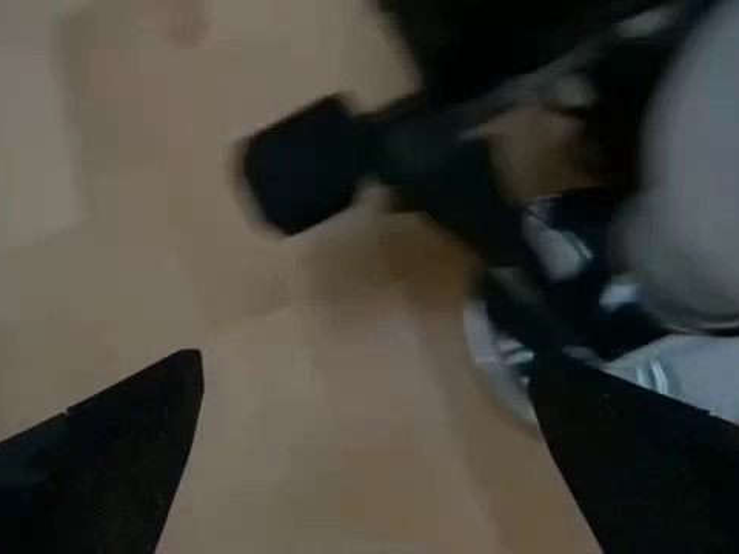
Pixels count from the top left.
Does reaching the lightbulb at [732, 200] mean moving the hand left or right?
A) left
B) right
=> B
